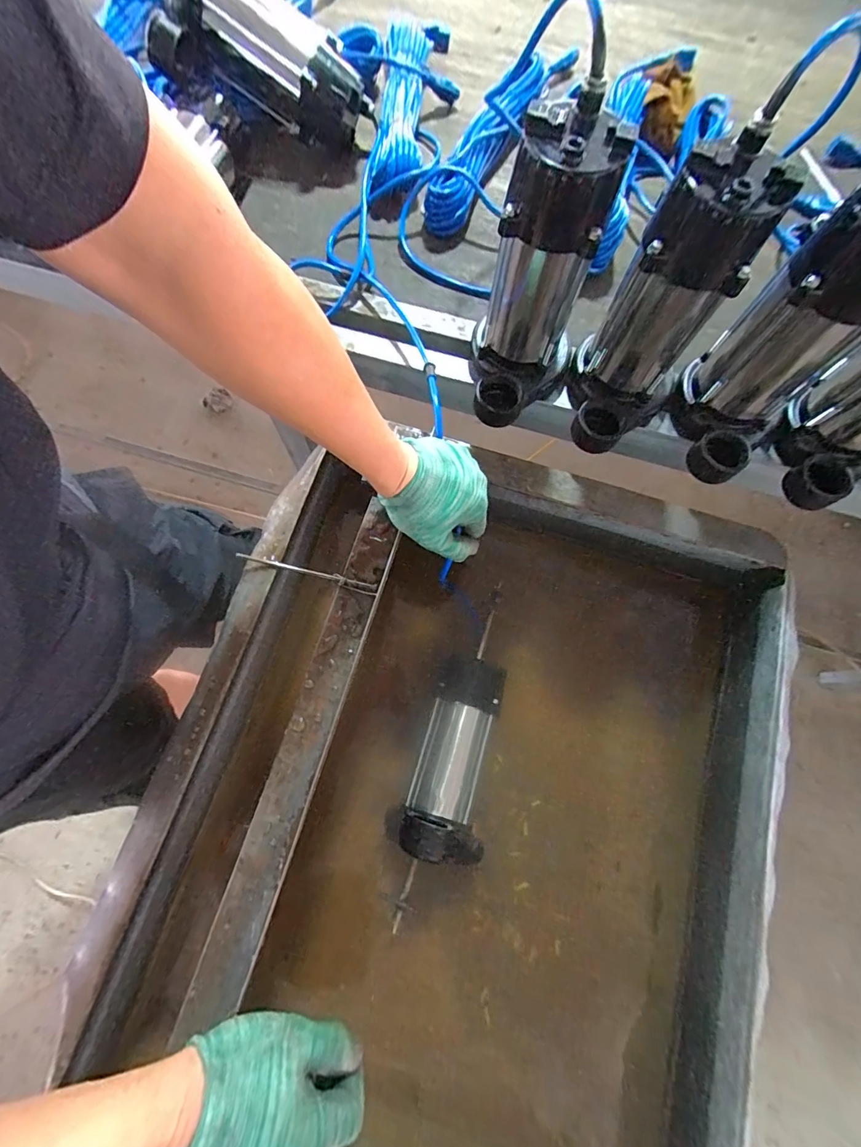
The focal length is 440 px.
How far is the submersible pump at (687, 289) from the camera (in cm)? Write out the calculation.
Opposite edges: (766, 126), (581, 450)
Real size ≈ 36.6 cm
Apparent size = √((766 − 581)² + (450 − 126)²) = 373 px
Distance from the camera = focal length × real size ÷ apparent size = 440 × 36.6 ÷ 373 = 43.2 cm
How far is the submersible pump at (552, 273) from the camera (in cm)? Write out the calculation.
Opposite edges: (585, 88), (502, 428)
Real size ≈ 35.0 cm
Apparent size = √((585 − 502)² + (428 − 88)²) = 350 px
Distance from the camera = focal length × real size ÷ apparent size = 440 × 35.0 ÷ 350 = 44.0 cm
